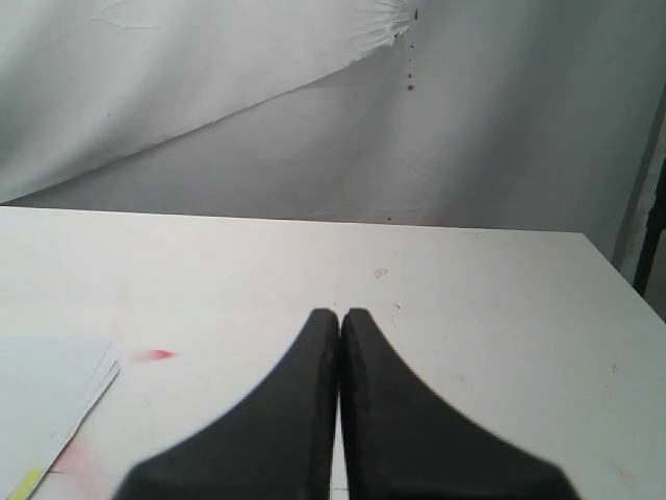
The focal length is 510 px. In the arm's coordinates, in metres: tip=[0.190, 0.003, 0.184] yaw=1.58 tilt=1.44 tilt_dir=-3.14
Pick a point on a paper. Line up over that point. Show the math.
Paper: pixel (54, 379)
Where the gripper would land: below the image
Offset right in the image: about -0.203 m
Offset up in the image: about 0.208 m
Image right, in the arm's axes = (cos(yaw), sin(yaw)) = (cos(1.58), sin(1.58)) = (-0.009, 1.000)
Image up, in the arm's axes = (-sin(yaw), cos(yaw)) = (-1.000, -0.009)
Move = offset right * image right + offset up * image up = -0.203 * (-0.009, 1.000) + 0.208 * (-1.000, -0.009) = (-0.206, -0.205) m
Target = tip + move = (0.190, 0.003) + (-0.206, -0.205) = (-0.016, -0.202) m
Distance to move = sqrt((-0.206)^2 + (-0.205)^2) = 0.291 m
Lined up to begin with (within 0.02 m)? 0.291 >= 0.02, so no
